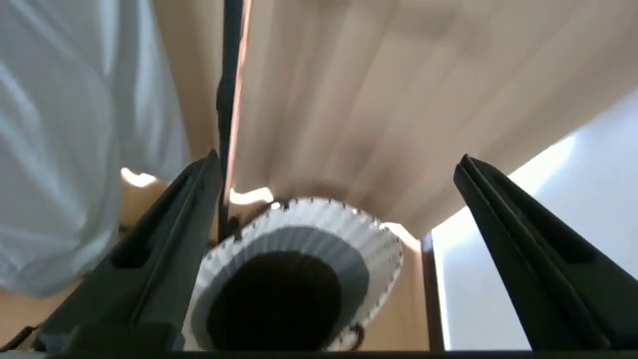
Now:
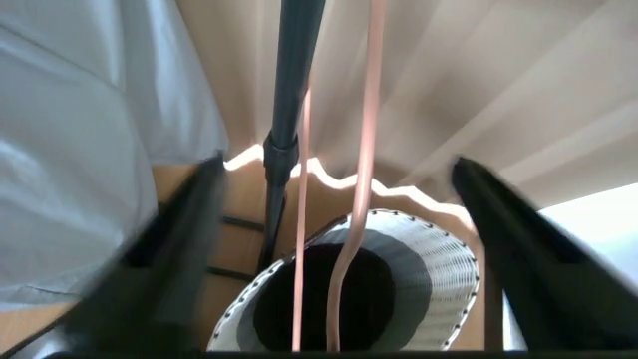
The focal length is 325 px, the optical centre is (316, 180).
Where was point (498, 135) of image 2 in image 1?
[408, 143]
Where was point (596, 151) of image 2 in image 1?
[482, 153]
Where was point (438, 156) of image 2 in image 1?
[367, 169]
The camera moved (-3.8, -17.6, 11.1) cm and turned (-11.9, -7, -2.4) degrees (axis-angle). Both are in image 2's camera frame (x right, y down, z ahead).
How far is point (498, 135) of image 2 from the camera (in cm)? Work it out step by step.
Match in image 1: (408, 143)
Lens distortion: small
Without the rotation = (408, 143) rotated by (11.9, 7, 2.4) degrees = (461, 74)
Disparity in y = 74 - 135 = -61 px
Pixels from centre = 74 - 180 = -106 px
Depth = (focal length * move down - pixels from centre * move ahead) / disparity = (325 * (-17.6) - (-106) * 11.1) / (-61) = (-5720 - (-1176.6)) / (-61) = -4543.4 / (-61) = 74.5 cm
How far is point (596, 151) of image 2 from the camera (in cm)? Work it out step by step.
Match in image 1: (482, 153)
Lens distortion: small
Without the rotation = (482, 153) rotated by (11.9, 7, 2.4) degrees = (546, 87)
Disparity in y = 87 - 151 = -64 px
Pixels from centre = 87 - 180 = -93 px
Depth = (focal length * move down - pixels from centre * move ahead) / disparity = (325 * (-17.6) - (-93) * 11.1) / (-64) = (-5720 - (-1032.3)) / (-64) = -4687.7 / (-64) = 73.2 cm
